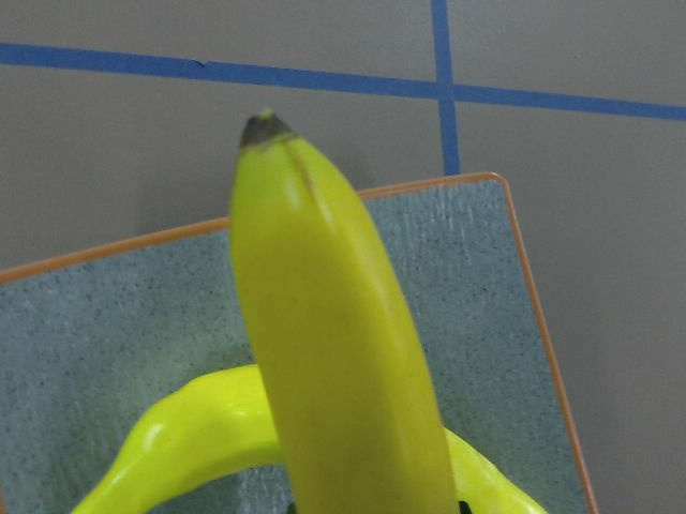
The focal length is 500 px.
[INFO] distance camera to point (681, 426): 307 mm.
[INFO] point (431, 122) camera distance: 281 mm.
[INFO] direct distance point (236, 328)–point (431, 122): 162 mm.
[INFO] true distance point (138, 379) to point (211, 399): 30 mm.
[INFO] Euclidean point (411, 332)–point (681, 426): 271 mm.
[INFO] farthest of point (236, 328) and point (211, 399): Point (236, 328).
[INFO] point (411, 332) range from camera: 135 mm.
